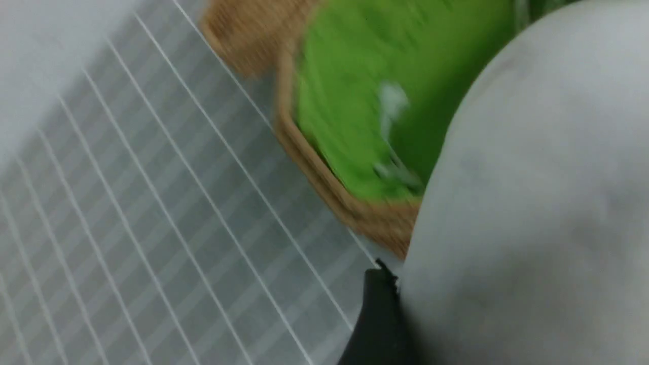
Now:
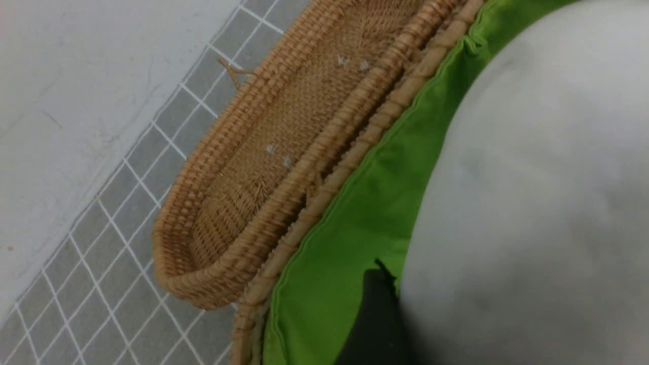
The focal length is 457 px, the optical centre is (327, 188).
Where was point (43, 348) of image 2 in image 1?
[102, 151]
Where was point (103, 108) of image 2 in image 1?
out of view
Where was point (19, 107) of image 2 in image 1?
out of view
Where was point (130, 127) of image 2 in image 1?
out of view
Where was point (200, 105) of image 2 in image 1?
out of view
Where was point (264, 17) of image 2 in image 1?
out of view
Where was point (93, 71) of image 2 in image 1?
out of view
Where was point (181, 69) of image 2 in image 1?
out of view
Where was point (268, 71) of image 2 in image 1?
out of view
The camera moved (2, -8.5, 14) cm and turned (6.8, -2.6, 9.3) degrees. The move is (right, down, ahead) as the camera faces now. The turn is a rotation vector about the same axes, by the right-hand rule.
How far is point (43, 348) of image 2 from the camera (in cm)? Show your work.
In image 1: (102, 151)
Lens distortion: small
Corrected for the turn = (102, 151) rotated by (-6.8, 2.6, -9.3) degrees = (128, 240)
Disparity in y = 240 - 348 = -108 px
Pixels from centre = 240 - 188 = 52 px
Depth = (focal length × move down - pixels from centre × move ahead) / disparity = (457 × (-8.5) - 52 × 14) / (-108) = (-3884.5 - 728) / (-108) = -4612.5 / (-108) = 42.7 cm
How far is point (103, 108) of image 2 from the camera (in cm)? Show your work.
In image 1: out of view, so can't triangulate
Estimated depth ≈ 44.2 cm
